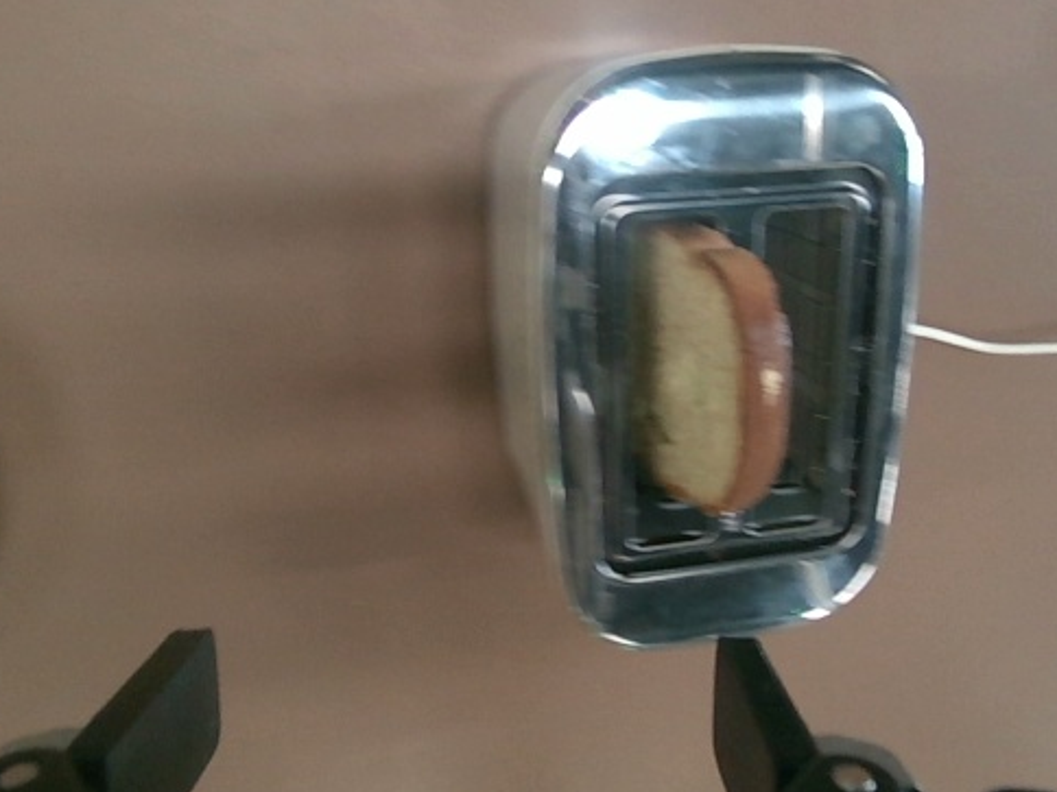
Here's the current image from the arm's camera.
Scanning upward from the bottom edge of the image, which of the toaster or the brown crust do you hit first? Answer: the brown crust
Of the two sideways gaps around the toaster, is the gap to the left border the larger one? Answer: yes
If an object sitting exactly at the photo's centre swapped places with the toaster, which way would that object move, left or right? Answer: right
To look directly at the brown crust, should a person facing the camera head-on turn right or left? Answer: left
